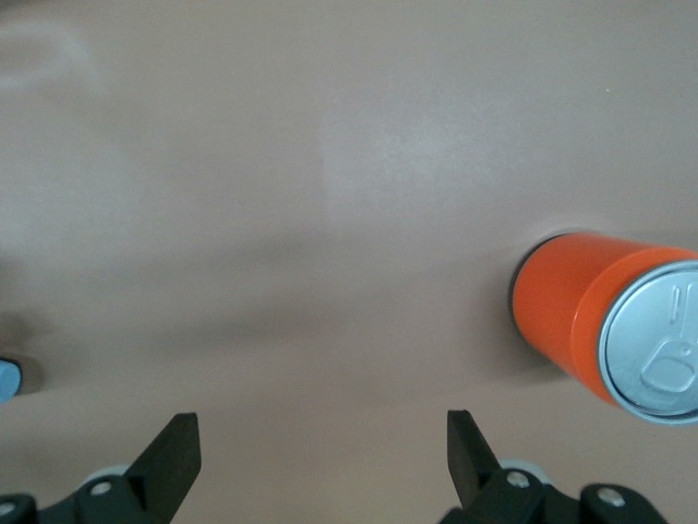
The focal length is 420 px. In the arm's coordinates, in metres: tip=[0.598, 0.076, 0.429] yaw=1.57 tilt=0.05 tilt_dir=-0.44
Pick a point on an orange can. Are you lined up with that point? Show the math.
Orange can: at (604, 305)
Going straight down, the gripper lands at: (347, 257)
Error right in the image ≈ 0.253 m
Error up in the image ≈ -0.023 m
Image right, in the arm's axes = (cos(yaw), sin(yaw)) = (cos(1.57), sin(1.57)) = (0.001, 1.000)
Image up, in the arm's axes = (-sin(yaw), cos(yaw)) = (-1.000, 0.001)
Move = error right × image right + error up × image up = 0.253 × (0.001, 1.000) + (-0.023) × (-1.000, 0.001) = (0.023, 0.253) m
New position = tip + move = (0.598, 0.076) + (0.023, 0.253) = (0.621, 0.329) m
Length of the move = √(0.023² + 0.253²) = 0.254 m
Lined up (within 0.02 m)? 0.254 ≥ 0.02, so no
